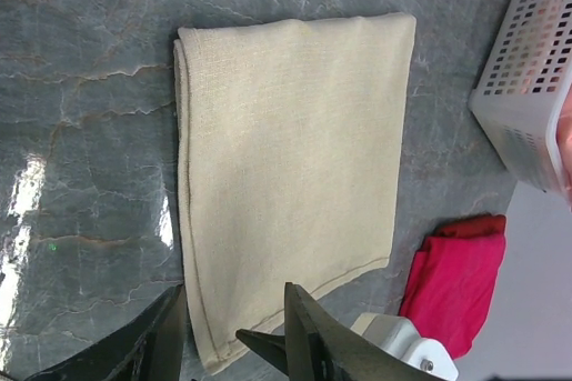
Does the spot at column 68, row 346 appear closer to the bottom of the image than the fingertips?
Yes.
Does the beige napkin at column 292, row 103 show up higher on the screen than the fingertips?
Yes.
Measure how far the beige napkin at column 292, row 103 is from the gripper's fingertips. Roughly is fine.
199 mm.
